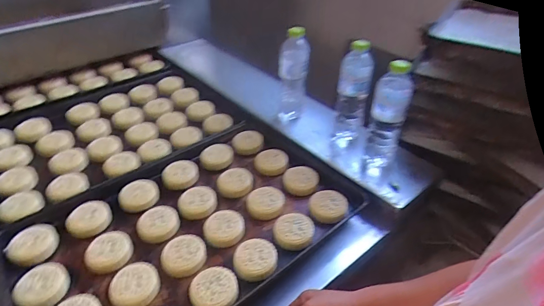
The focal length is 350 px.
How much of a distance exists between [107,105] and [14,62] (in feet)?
1.258

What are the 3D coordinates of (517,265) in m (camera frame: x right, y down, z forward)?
(0.180, 0.082, 0.257)

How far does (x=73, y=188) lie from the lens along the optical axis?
72.1 centimetres

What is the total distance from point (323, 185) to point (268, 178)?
12.8 centimetres

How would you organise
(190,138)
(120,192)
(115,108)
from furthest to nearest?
1. (115,108)
2. (190,138)
3. (120,192)

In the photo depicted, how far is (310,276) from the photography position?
679mm

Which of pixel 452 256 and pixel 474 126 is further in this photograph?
pixel 452 256

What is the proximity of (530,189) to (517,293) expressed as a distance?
686 mm

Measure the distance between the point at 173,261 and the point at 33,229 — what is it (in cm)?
27.2

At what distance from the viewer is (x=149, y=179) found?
30.46 inches

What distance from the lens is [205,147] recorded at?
34.15 inches

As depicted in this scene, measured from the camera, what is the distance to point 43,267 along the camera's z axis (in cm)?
57.5

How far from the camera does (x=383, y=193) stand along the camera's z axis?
730mm

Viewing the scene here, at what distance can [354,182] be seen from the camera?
76.8cm

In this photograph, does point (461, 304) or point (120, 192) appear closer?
point (461, 304)

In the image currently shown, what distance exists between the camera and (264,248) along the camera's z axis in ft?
2.008

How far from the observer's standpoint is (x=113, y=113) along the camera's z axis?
1.000 meters

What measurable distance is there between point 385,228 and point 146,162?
0.550 metres

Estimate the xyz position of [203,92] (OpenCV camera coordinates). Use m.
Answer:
(-0.205, -0.181, 1.056)

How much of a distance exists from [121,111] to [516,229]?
935 millimetres

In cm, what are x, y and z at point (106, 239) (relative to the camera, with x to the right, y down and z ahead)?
(-29.5, 15.4, 62.4)

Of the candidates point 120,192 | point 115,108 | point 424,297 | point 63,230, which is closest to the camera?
point 424,297
